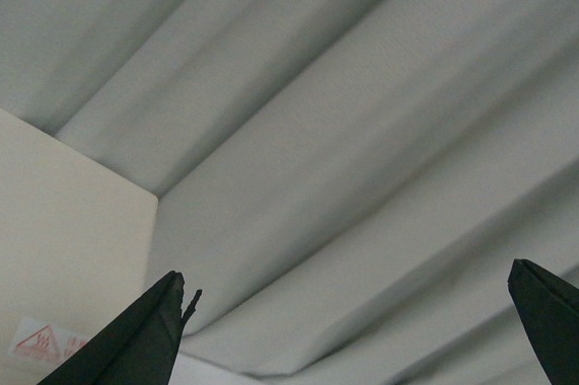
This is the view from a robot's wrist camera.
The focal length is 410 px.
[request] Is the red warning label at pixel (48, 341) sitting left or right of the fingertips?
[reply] left
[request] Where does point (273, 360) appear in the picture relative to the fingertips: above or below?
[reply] below
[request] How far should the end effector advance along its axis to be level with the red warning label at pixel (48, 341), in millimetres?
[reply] roughly 66 mm
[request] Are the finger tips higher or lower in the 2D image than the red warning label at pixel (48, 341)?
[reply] higher
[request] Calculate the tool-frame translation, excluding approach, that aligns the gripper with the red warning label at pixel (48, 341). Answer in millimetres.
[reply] left 141 mm; down 111 mm
